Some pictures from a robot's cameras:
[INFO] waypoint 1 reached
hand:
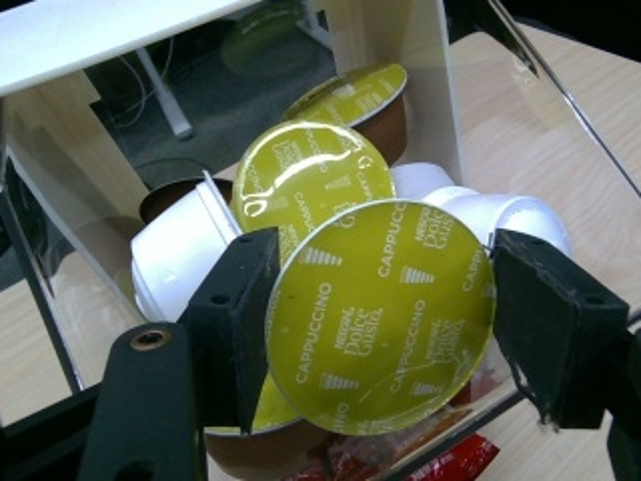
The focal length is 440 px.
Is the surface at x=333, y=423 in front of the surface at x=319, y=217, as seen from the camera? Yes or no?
yes
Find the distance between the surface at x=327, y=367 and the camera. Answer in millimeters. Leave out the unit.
78
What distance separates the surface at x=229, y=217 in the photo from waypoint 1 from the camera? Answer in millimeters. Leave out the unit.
106
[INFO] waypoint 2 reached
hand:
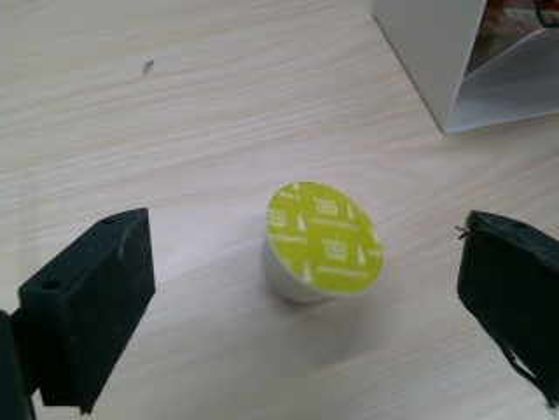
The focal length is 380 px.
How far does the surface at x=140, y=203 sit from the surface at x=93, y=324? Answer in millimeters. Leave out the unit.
141
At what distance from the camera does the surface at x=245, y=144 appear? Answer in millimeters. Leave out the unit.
224
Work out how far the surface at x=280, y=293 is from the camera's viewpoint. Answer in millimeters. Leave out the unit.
175
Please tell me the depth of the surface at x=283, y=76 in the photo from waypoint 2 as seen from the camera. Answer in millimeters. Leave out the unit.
254
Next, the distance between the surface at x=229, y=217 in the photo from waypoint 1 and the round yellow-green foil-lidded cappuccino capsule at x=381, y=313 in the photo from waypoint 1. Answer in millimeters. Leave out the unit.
47
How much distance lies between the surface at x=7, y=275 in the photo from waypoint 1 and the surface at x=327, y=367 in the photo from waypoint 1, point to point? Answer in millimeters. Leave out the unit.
1602
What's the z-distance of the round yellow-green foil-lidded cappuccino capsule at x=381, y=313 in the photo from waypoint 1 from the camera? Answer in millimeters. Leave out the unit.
79
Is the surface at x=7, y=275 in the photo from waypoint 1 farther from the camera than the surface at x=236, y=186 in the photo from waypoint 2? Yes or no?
yes
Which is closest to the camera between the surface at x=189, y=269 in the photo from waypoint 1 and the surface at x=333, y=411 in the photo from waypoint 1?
surface at x=333, y=411 in the photo from waypoint 1
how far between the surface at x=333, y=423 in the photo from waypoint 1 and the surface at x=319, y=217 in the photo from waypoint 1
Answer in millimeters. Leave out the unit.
68
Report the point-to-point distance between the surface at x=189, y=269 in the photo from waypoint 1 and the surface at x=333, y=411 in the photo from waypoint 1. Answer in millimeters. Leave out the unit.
51
